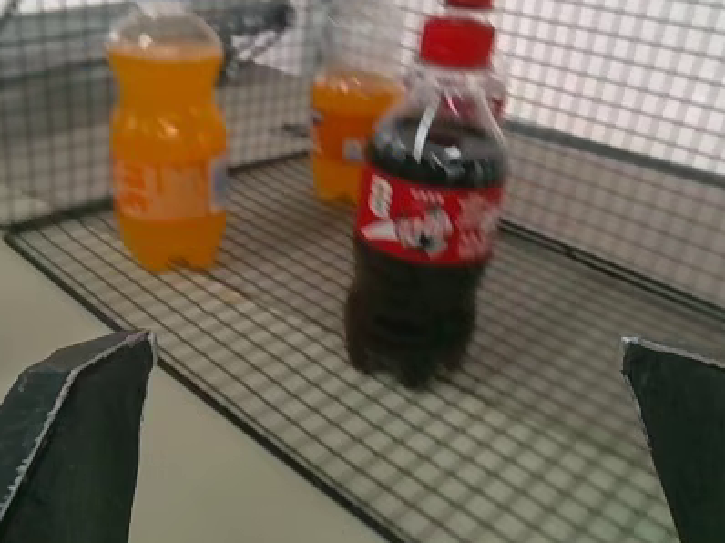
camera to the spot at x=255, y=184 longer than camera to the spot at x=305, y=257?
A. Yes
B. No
A
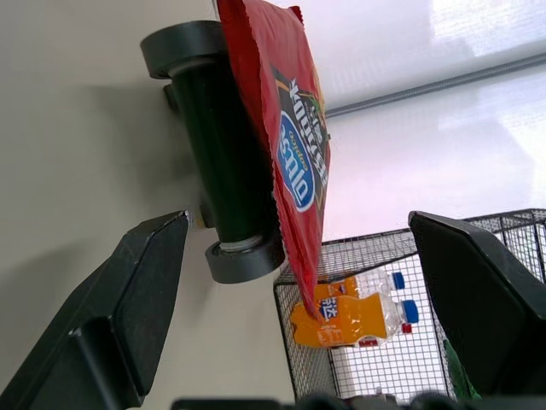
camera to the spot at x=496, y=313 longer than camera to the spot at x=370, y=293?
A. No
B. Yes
A
